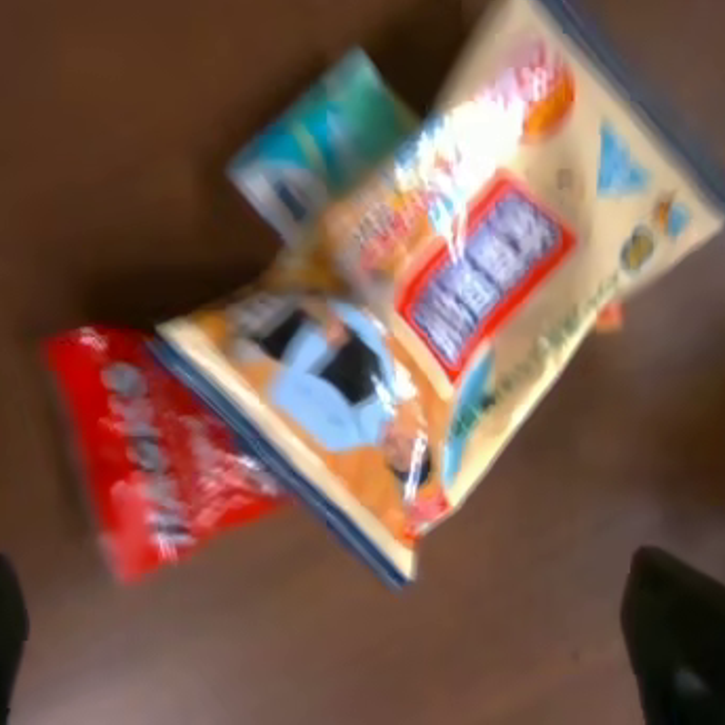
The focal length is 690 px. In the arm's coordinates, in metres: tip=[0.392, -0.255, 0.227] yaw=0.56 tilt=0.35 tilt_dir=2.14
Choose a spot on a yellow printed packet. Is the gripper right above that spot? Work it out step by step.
Yellow printed packet: at (376, 374)
Where the gripper would land: (326, 393)
Gap right in the image ≈ 0.018 m
Gap up in the image ≈ 0.006 m
Image right, in the arm's axes = (cos(yaw), sin(yaw)) = (cos(0.56), sin(0.56)) = (0.847, 0.531)
Image up, in the arm's axes = (-sin(yaw), cos(yaw)) = (-0.531, 0.847)
Move = gap right × image right + gap up × image up = 0.018 × (0.847, 0.531) + 0.006 × (-0.531, 0.847) = (0.012, 0.015) m
Goal = tip + move = (0.392, -0.255) + (0.012, 0.015) = (0.404, -0.240) m
Length of the move = √(0.012² + 0.015²) = 0.019 m
Lined up (within 0.02 m)? 0.019 < 0.02, so yes
